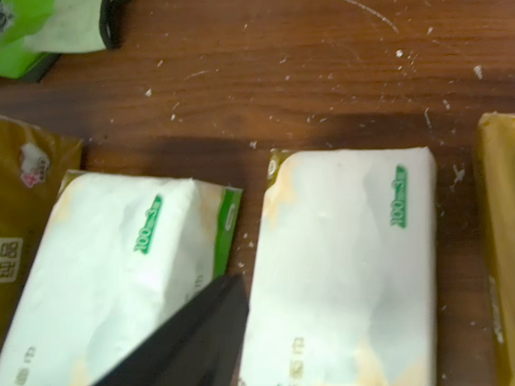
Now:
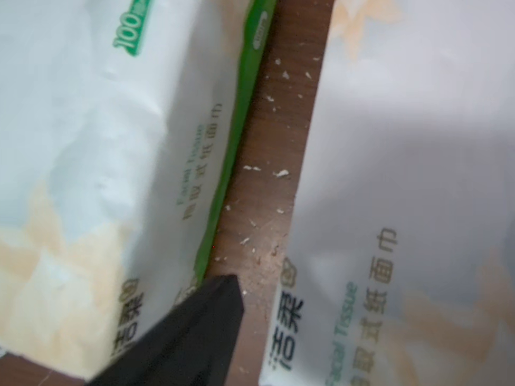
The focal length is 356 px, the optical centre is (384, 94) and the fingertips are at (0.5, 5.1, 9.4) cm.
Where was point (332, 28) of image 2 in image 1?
[263, 212]
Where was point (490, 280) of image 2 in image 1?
[363, 361]
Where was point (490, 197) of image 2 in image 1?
[355, 301]
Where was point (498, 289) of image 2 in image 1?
[369, 366]
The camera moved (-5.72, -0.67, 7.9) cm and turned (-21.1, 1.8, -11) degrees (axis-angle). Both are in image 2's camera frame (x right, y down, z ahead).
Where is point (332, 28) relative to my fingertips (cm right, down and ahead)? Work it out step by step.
Match in image 1: (263, 212)
Lens distortion: small
Without the rotation = (263, 212) rotated by (21.1, -1.8, 11) degrees = (248, 53)
Parallax in x = 248 - 332 = -84 px
Pixels from centre = 248 - 384 = -136 px
Depth = (focal length * move right - pixels from centre * move ahead) / parallax = (356 * (-5.72) - (-136) * 7.9) / (-84) = (-2036.32 - (-1074.4)) / (-84) = -961.92 / (-84) = 11.5 cm
Right of the camera = (x - centre x) * depth / focal length = (332 - 384) * 11.5 / 356 = -1.7 cm
Down from the camera = (y - centre y) * depth / focal length = (28 - 94) * 11.5 / 356 = -2.1 cm
From the fingertips = (right, down, depth) - fingertips = (-1.7, -2.1, 11.5) - (0.5, 5.1, 9.4) = (-2.2, -7.2, 2.1) cm
Between the fingers? no
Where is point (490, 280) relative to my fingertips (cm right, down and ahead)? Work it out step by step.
Match in image 1: (363, 361)
Lens distortion: small
Without the rotation = (363, 361) rotated by (21.1, -1.8, 11) degrees = (325, 188)
Parallax in x = 325 - 490 = -165 px
Pixels from centre = 325 - 384 = -59 px
Depth = (focal length * move right - pixels from centre * move ahead) / parallax = (356 * (-5.72) - (-59) * 7.9) / (-165) = (-2036.32 - (-466.1)) / (-165) = -1570.22 / (-165) = 9.5 cm
Right of the camera: about 2.8 cm
Down from the camera: about 4.6 cm
From the fingertips = (right, down, depth) - fingertips = (2.8, 4.6, 9.5) - (0.5, 5.1, 9.4) = (2.3, -0.5, 0.1) cm
Between the fingers? maybe
